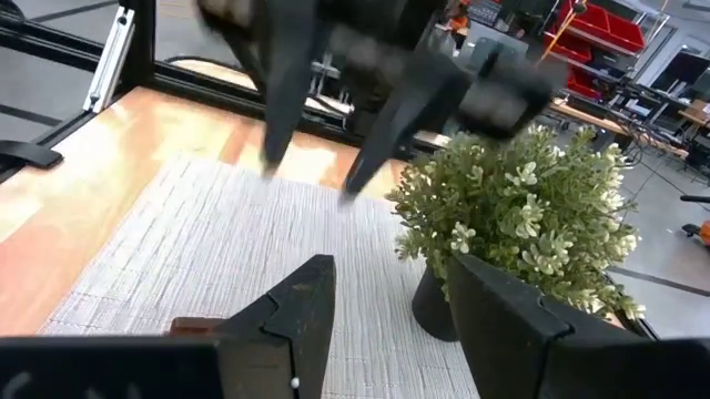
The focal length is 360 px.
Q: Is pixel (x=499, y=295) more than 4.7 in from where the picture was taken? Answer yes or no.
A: No.
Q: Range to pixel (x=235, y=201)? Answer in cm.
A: 41.8 cm.
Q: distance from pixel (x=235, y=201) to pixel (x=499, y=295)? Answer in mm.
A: 383 mm.
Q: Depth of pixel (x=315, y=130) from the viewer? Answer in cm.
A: 61.2 cm.
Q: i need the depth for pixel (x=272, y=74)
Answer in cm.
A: 16.3 cm.
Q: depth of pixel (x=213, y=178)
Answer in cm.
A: 43.6 cm.
